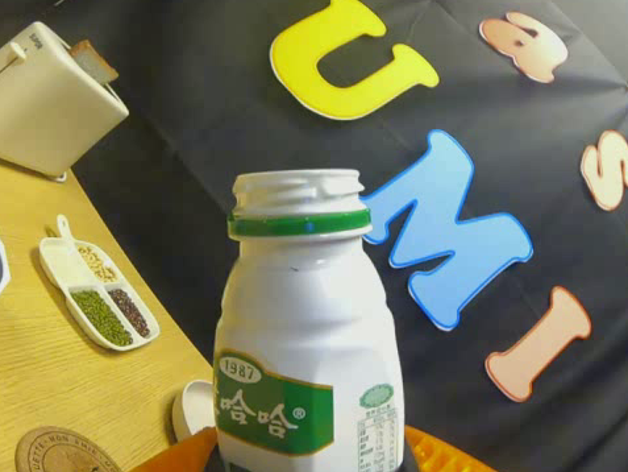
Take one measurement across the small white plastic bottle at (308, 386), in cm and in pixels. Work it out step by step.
Physical size ≈ 4.8 cm
Opposite edges: (214, 389), (402, 384)
Size in the image = √((402 - 214)² + (389 - 384)²) = 188 px
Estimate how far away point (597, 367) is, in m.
0.85
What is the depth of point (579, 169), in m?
0.87
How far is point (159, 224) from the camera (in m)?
0.82
